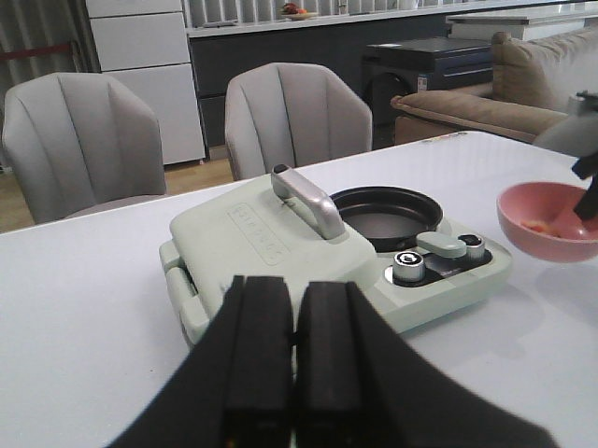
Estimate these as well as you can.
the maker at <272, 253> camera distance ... 457 millimetres.
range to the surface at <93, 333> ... 540 millimetres.
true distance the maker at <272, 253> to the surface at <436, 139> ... 815 millimetres.
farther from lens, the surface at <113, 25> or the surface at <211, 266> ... The surface at <113, 25>.
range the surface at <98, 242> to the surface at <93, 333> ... 249 millimetres.
